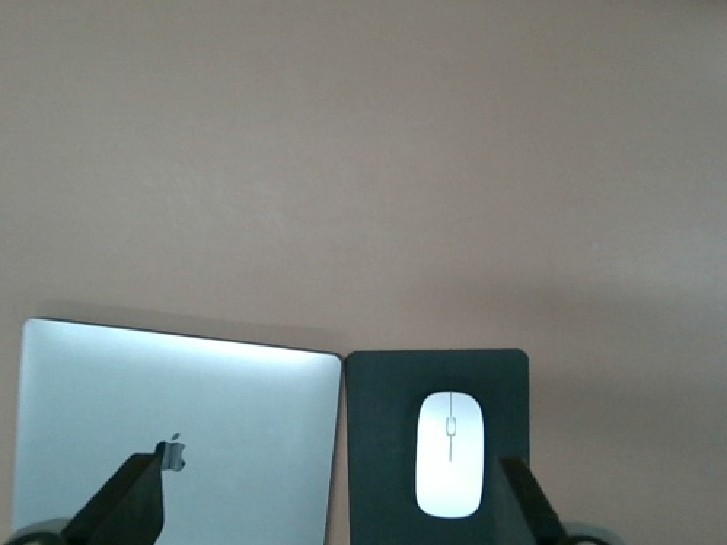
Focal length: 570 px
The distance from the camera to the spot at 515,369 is 50.5 cm.
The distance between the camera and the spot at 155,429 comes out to 52.4 cm.
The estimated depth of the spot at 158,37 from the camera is 52.0 cm.
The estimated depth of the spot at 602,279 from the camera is 49.6 cm.
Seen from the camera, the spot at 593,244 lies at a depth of 49.6 cm.
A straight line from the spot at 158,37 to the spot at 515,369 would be 44.7 cm long.
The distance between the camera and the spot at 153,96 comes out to 52.2 cm.
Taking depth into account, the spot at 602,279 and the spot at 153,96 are 44.0 cm apart.
